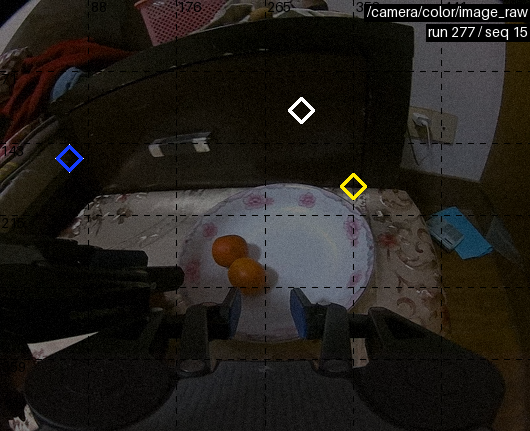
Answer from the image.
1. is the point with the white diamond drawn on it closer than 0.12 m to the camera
no
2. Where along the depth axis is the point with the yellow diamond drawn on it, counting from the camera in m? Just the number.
0.294
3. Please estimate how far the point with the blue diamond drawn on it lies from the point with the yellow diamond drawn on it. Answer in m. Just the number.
0.528
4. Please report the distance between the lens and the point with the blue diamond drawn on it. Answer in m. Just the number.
0.366
